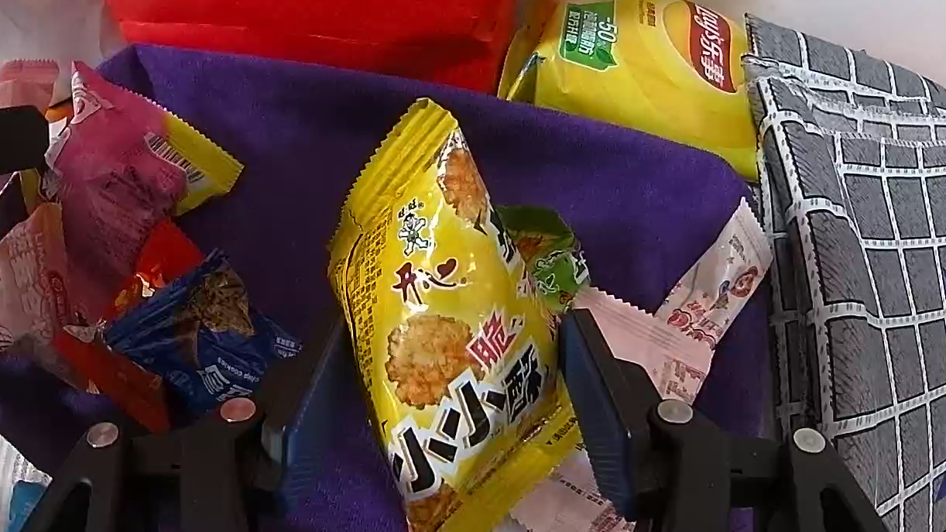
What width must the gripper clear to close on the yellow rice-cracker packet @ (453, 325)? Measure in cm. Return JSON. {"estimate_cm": 4.2}
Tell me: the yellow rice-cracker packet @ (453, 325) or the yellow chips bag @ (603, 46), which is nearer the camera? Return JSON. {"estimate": "yellow rice-cracker packet"}
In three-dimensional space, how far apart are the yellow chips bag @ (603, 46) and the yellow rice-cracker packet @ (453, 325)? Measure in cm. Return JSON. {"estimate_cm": 17.3}
